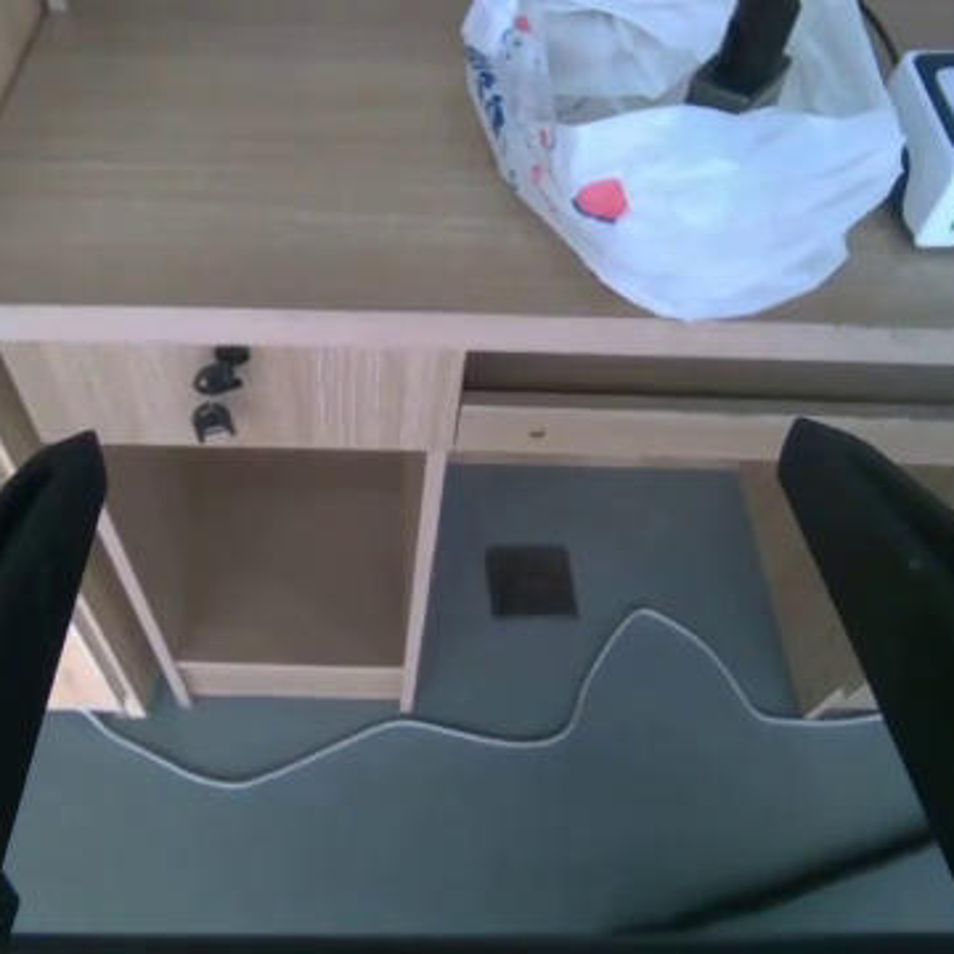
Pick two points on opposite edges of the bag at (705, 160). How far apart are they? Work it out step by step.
Actual size ~ 22.1 cm
Edges: (499, 160), (899, 160)
Apparent size = 899 - 499 = 400 px
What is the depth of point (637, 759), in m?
1.052
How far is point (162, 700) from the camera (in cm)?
109.0
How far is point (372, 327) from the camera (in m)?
0.497
